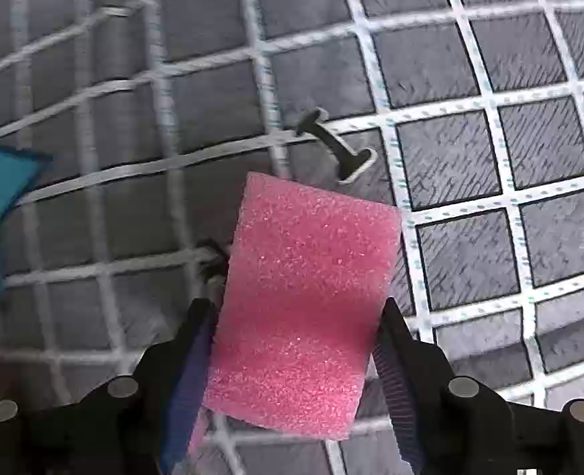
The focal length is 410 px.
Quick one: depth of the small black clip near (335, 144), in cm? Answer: That's 12.0 centimetres.
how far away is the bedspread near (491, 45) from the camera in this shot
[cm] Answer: About 11.3 centimetres.
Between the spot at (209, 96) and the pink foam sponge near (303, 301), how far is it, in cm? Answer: Approximately 6.9 centimetres.
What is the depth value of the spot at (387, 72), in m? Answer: Approximately 0.117 metres.
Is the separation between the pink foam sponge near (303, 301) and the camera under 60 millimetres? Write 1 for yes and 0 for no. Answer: 0
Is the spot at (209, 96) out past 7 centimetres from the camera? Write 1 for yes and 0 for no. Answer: 1
